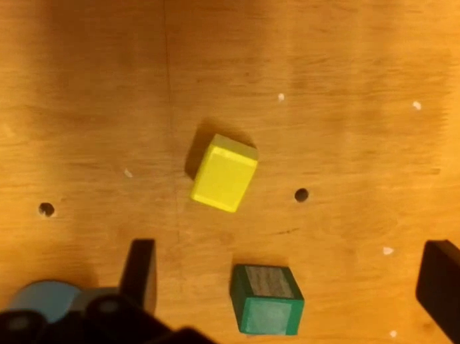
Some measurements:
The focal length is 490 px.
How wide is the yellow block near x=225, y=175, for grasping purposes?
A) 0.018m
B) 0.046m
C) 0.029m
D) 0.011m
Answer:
C
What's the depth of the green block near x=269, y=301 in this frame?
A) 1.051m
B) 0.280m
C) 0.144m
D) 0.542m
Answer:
B
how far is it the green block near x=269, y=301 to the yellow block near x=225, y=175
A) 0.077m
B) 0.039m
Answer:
A
